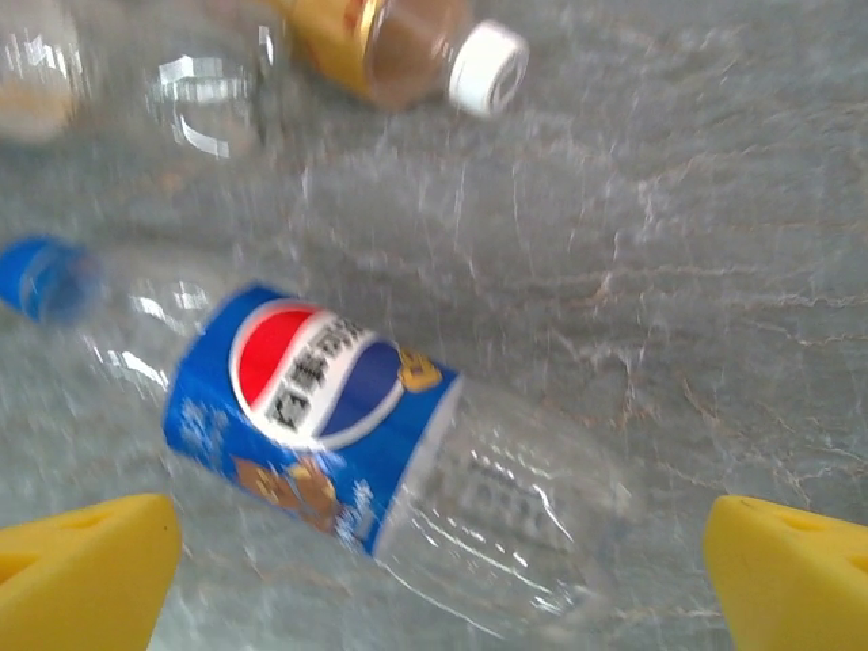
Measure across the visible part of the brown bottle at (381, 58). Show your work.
Physical size ≈ 9.2 cm
Edge pixels: (303, 58), (526, 58)
Size in the image = 526 − 303 = 223 px
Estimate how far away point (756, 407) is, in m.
0.19
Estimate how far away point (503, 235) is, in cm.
22.0
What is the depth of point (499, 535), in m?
0.14
